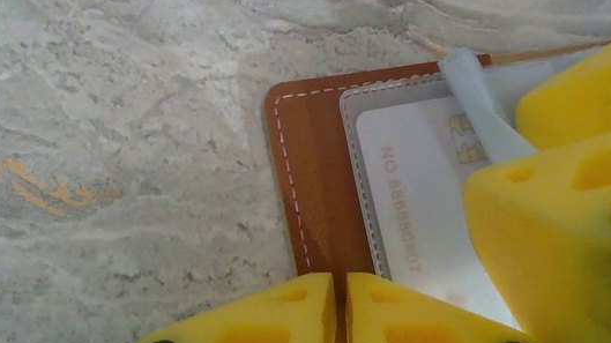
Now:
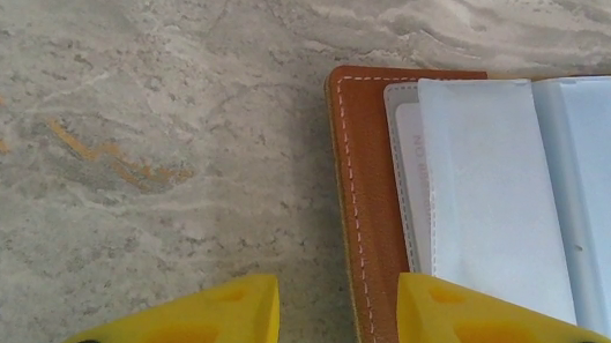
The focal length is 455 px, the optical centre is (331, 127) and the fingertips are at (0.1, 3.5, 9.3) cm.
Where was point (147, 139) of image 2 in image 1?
[61, 152]
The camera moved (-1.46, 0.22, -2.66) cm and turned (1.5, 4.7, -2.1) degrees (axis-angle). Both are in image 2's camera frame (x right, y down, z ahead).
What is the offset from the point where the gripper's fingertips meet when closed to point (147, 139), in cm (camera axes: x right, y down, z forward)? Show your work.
Same point in image 1: (61, 152)
Lens distortion: small
Without the rotation = (61, 152) rotated by (-1.5, -4.7, 2.1) degrees = (6, 154)
Parallax in x = 6 - 147 = -141 px
Pixels from centre = 6 - 331 = -325 px
Depth = (focal length * move right - pixels from centre * move ahead) / parallax = (455 * (-1.46) - (-325) * (-2.66)) / (-141) = (-664.3 - 864.5) / (-141) = -1528.8 / (-141) = 10.8 cm
Right of the camera = (x - centre x) * depth / focal length = (147 - 331) * 10.8 / 455 = -4.4 cm
Down from the camera = (y - centre y) * depth / focal length = (139 - 127) * 10.8 / 455 = 0.3 cm
Offset = (right, down, depth) - fingertips = (-4.4, 0.3, 10.8) - (0.1, 3.5, 9.3) = (-4.5, -3.2, 1.5) cm
Would the fingertips close on that exact spot? no
